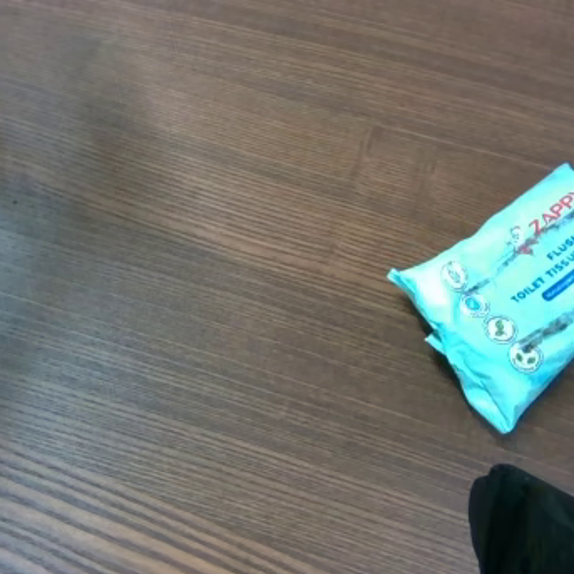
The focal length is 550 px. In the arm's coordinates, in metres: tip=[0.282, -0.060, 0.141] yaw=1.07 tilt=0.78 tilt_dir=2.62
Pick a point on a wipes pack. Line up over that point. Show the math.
Wipes pack: pixel (563, 260)
Going straight down, the gripper lands at: (213, 490)
Error right in the picture ≈ 0.156 m
Error up in the picture ≈ 0.099 m
Picture right, in the arm's axes = (cos(yaw), sin(yaw)) = (cos(1.07), sin(1.07)) = (0.480, 0.877)
Picture up, in the arm's axes = (-sin(yaw), cos(yaw)) = (-0.877, 0.480)
Move = error right × picture right + error up × picture up = 0.156 × (0.480, 0.877) + 0.099 × (-0.877, 0.480) = (-0.012, 0.184) m
Goal = tip + move = (0.282, -0.060) + (-0.012, 0.184) = (0.270, 0.124) m
Length of the move = √((-0.012)² + 0.184²) = 0.184 m
Lined up already (within 0.02 m)? 0.184 ≥ 0.02, so no
